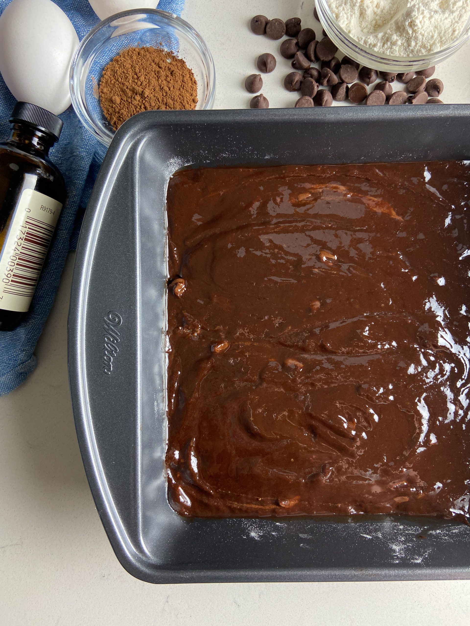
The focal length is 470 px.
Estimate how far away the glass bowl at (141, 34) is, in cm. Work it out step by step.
Edges: (71, 96), (207, 46)
True size ~ 8.9 cm
Apparent size = sqrt((207 - 71)**2 + (96 - 46)**2) = 145 px
Depth = focal length * true size / apparent size = 470 * 8.9 / 145 = 28.8 cm
